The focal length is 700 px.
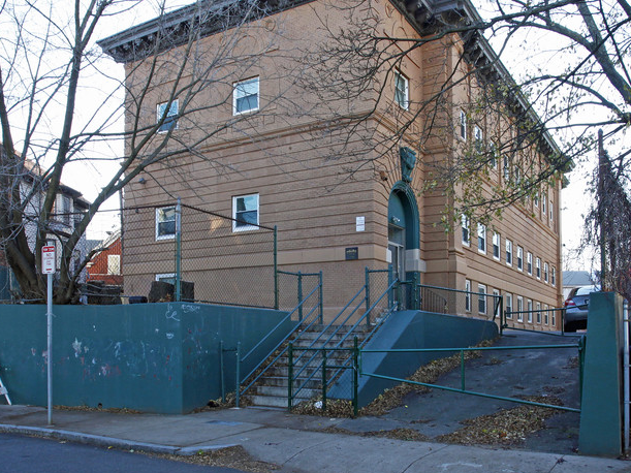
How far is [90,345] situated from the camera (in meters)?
13.6

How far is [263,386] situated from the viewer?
13473mm

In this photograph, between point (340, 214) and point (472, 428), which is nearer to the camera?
point (472, 428)

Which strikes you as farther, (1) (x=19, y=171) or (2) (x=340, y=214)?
(2) (x=340, y=214)

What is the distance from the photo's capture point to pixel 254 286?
1809cm

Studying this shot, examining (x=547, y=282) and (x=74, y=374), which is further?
(x=547, y=282)

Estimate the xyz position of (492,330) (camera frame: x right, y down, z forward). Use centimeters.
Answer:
(468, 249, 1838)

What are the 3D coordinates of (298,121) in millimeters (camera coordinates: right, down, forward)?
(-411, -2945, 17737)

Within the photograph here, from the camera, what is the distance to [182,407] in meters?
12.4

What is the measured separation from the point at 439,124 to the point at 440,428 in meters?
10.1

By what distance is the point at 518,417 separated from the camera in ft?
34.3

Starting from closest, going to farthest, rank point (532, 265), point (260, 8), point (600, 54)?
point (600, 54)
point (260, 8)
point (532, 265)

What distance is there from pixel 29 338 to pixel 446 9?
42.2 feet

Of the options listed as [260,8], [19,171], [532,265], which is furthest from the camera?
[532,265]

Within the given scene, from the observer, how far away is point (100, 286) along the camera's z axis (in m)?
17.8

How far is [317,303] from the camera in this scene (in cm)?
1686

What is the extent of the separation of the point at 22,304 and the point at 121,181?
3238mm

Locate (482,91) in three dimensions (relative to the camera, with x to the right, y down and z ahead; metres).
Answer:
(2.99, -2.59, 12.20)

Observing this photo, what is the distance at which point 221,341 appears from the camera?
13.5m

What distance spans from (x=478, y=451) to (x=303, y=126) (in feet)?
35.0

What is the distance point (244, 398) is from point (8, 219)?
6017 millimetres

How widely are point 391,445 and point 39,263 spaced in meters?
9.73

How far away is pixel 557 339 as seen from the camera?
1900 cm
